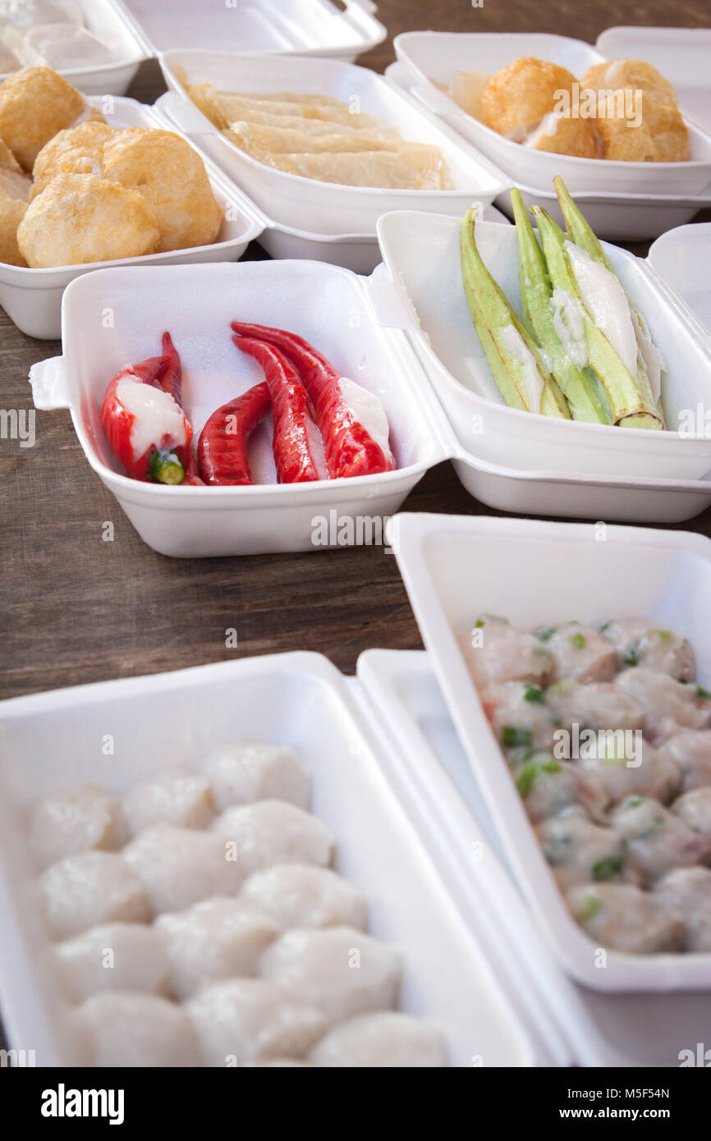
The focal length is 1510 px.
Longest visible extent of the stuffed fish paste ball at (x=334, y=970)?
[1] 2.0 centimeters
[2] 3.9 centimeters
2

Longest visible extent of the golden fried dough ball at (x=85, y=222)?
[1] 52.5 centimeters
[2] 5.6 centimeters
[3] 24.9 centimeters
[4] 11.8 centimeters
2

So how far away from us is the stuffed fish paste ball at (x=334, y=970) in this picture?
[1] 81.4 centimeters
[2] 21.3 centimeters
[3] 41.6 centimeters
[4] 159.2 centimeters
3

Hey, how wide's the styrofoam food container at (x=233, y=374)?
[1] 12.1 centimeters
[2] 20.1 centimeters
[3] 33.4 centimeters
1

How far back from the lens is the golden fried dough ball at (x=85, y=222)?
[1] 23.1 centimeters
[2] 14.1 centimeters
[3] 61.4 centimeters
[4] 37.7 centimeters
3

